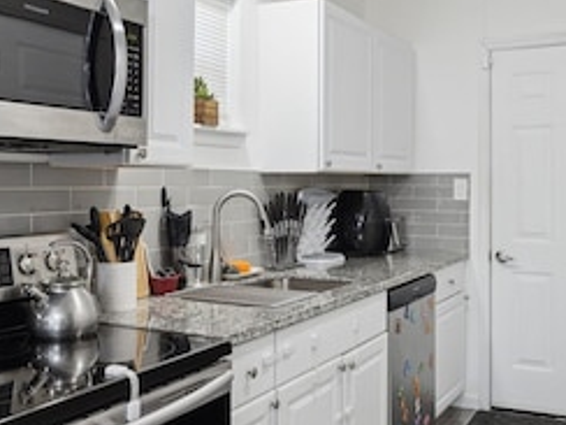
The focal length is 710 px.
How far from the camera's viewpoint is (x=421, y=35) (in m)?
4.38

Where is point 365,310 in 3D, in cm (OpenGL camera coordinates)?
(33, -38, -279)

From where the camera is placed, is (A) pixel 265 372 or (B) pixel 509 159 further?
(B) pixel 509 159

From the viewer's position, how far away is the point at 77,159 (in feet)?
6.99

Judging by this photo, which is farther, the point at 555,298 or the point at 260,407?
the point at 555,298

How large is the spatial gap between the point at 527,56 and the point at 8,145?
3.12 metres

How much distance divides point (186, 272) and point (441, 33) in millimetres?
2420

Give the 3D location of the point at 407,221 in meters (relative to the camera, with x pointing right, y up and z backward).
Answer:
(0.78, -0.06, -4.42)

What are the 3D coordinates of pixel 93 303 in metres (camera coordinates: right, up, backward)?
(-0.50, -0.24, -1.92)

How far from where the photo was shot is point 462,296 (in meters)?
4.13

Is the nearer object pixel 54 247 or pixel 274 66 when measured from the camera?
pixel 54 247

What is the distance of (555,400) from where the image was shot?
13.2ft

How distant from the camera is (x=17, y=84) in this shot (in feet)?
5.52

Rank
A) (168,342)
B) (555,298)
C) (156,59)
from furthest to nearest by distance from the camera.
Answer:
(555,298) > (156,59) > (168,342)

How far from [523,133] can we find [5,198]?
9.78ft

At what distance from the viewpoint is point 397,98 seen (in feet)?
13.5

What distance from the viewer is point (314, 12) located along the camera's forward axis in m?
3.29

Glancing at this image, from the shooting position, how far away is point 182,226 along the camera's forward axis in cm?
276

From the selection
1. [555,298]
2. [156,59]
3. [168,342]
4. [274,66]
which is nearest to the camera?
[168,342]

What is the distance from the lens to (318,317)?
2413 millimetres

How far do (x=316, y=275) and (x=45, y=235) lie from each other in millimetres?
1421

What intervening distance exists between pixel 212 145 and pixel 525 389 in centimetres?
239

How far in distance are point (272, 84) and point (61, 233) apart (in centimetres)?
147
